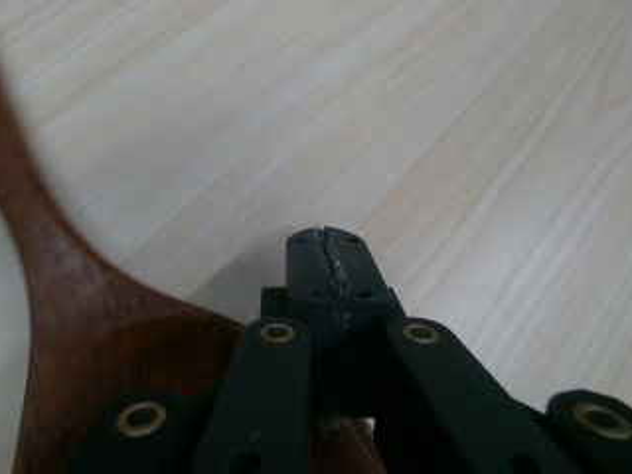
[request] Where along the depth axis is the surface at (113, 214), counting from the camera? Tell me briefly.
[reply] Measured from the camera, the surface at (113, 214) is 111 millimetres away.
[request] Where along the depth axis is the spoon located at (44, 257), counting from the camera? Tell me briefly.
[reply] Measured from the camera, the spoon located at (44, 257) is 86 millimetres away.
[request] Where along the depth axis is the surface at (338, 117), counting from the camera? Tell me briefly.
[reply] Measured from the camera, the surface at (338, 117) is 136 millimetres away.
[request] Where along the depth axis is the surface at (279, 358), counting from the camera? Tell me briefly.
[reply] Measured from the camera, the surface at (279, 358) is 65 millimetres away.
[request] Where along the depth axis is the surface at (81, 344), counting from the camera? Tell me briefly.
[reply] Measured from the camera, the surface at (81, 344) is 82 millimetres away.
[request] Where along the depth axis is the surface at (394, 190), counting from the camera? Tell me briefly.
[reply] Measured from the camera, the surface at (394, 190) is 133 millimetres away.
